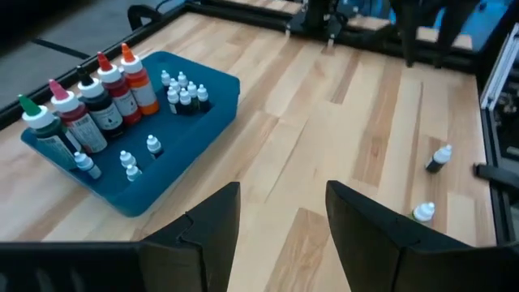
Locate the white cap located at (424, 211) first; is the orange bottle located at (135, 74) on its left or right side in the image?
[1] left
[2] right
Answer: 1
The white cap located at (424, 211) is the target. Which way does the small bottle located at (85, 163) have to move in the image to reach it, right or left?
[1] left
[2] right
Answer: 2
which way to slide the tray located at (186, 134) so it lines up with the gripper, left or right in the photo?
[1] right
[2] left
Answer: 1
Assuming the white cap located at (424, 211) stays put, should the orange bottle located at (135, 74) be carried down or up in the picture to reach it?
[1] up
[2] down
Answer: 2
Determine whether the white cap located at (424, 211) is down or up from the tray located at (186, 134) in the image.
[1] up
[2] down
Answer: 2
If the small bottle located at (85, 163) is your reference, is the orange bottle located at (135, 74) up or down in this image?
[1] up
[2] down
Answer: 1
